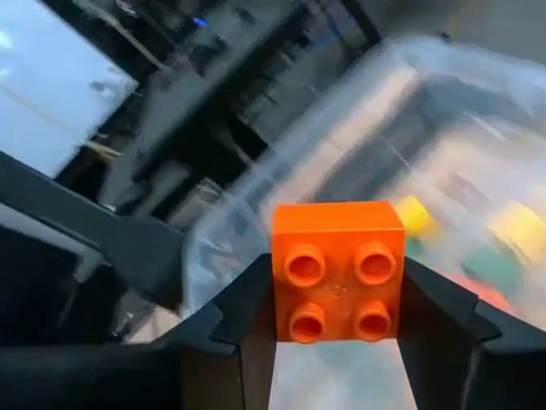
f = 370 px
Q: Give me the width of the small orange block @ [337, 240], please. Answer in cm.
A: 3.1 cm
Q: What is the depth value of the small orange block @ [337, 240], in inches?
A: 3.5 in
